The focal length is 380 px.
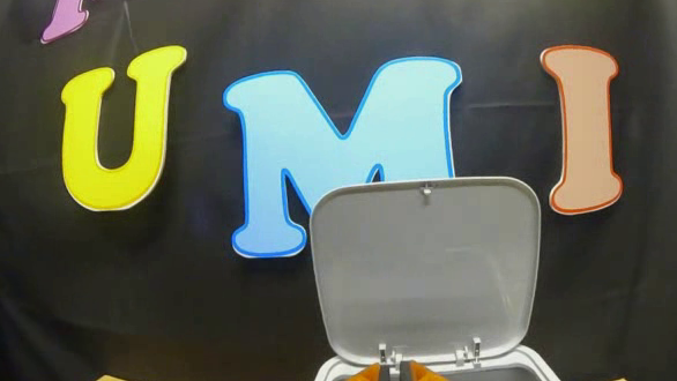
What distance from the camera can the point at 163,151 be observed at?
523 mm

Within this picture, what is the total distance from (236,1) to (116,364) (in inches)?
31.89

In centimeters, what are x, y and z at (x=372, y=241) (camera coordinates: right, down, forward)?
(2.7, 4.7, 29.5)

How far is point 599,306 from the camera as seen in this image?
484mm

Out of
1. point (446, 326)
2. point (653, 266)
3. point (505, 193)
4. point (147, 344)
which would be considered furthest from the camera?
point (147, 344)

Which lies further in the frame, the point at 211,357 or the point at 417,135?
the point at 211,357

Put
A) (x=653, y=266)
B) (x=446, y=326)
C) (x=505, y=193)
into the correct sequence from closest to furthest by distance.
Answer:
(x=505, y=193) < (x=446, y=326) < (x=653, y=266)

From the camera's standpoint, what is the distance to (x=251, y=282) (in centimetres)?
53.4

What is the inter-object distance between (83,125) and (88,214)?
0.176 m

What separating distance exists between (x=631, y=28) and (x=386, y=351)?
70.3cm

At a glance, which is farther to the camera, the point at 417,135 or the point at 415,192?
the point at 417,135

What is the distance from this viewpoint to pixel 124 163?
528 mm

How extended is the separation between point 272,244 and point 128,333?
385 millimetres

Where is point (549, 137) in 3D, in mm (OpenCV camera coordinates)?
(301, -91, 467)

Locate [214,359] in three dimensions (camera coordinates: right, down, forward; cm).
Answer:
(-22.8, 32.7, 55.6)

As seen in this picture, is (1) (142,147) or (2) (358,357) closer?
(2) (358,357)

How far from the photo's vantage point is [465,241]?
0.927 ft

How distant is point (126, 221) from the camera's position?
546mm

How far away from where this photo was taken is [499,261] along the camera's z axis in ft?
0.919

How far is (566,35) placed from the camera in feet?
1.502

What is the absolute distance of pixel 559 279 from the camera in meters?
0.487

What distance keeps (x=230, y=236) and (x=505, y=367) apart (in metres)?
0.415

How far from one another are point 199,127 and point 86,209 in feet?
0.944
